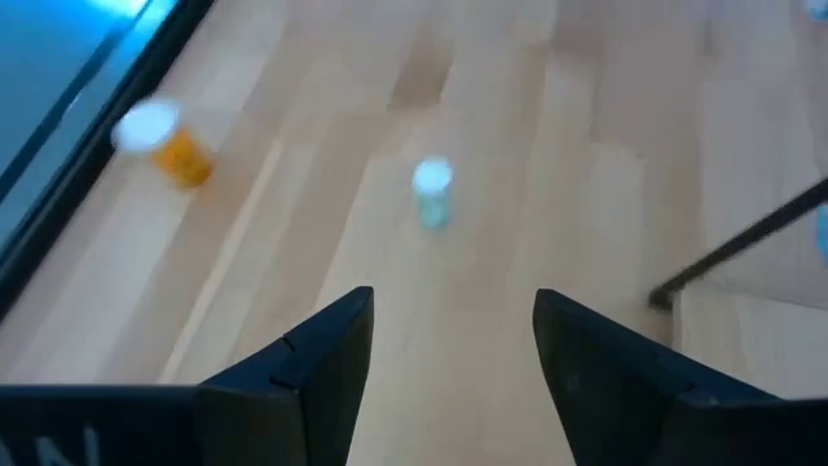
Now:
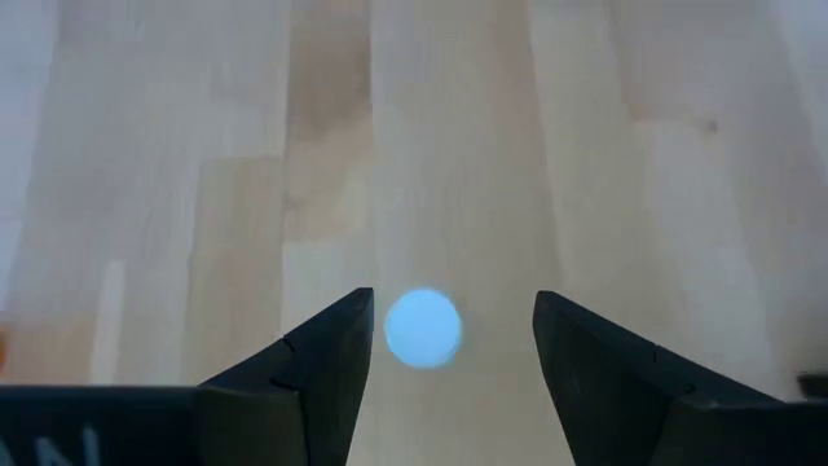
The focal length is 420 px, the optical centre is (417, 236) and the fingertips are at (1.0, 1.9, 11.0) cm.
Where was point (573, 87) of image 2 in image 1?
[561, 117]
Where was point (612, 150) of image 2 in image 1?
[573, 156]
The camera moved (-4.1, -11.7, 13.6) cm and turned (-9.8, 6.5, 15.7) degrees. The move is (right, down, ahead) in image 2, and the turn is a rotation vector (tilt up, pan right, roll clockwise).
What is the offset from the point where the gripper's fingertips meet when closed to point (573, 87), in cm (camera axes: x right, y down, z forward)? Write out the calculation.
Same point in image 1: (561, 117)
Lens distortion: small
Without the rotation = (561, 117) rotated by (9.8, -6.5, -15.7) degrees = (470, 9)
Shift in x = 470 - 573 = -103 px
Pixels from centre = 470 - 417 = 53 px
Depth = (focal length · move right - pixels from centre · move ahead) / shift = (420 · (-4.1) - 53 · 13.6) / (-103) = (-1722 - 720.8) / (-103) = -2442.8 / (-103) = 23.7 cm
Right of the camera = (x - centre x) · depth / focal length = (573 - 417) · 23.7 / 420 = 8.8 cm
Down from the camera = (y - centre y) · depth / focal length = (87 - 236) · 23.7 / 420 = -8.4 cm
Offset = (right, down, depth) - fingertips = (8.8, -8.4, 23.7) - (1.0, 1.9, 11.0) = (7.8, -10.3, 12.7) cm
Between the fingers? no
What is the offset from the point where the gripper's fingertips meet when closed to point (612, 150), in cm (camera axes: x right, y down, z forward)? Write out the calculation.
Same point in image 1: (573, 156)
Lens distortion: small
Without the rotation = (573, 156) rotated by (9.8, -6.5, -15.7) degrees = (491, 48)
Shift in x = 491 - 612 = -121 px
Pixels from centre = 491 - 417 = 74 px
Depth = (focal length · move right - pixels from centre · move ahead) / shift = (420 · (-4.1) - 74 · 13.6) / (-121) = (-1722 - 1006.4) / (-121) = -2728.4 / (-121) = 22.5 cm
Right of the camera = (x - centre x) · depth / focal length = (612 - 417) · 22.5 / 420 = 10.4 cm
Down from the camera = (y - centre y) · depth / focal length = (150 - 236) · 22.5 / 420 = -4.6 cm
Offset = (right, down, depth) - fingertips = (10.4, -4.6, 22.5) - (1.0, 1.9, 11.0) = (9.4, -6.5, 11.5) cm
Between the fingers? no
